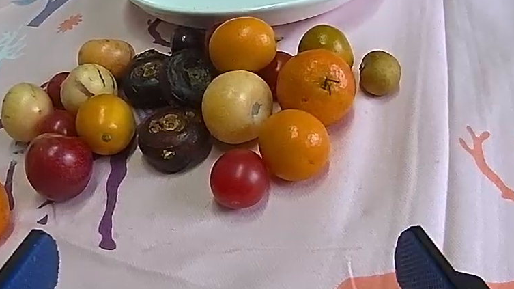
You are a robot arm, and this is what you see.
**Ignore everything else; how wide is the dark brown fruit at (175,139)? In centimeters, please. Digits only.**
3.8

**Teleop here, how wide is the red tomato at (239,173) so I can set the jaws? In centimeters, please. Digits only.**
2.9

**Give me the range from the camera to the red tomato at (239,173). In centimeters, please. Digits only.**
20.2

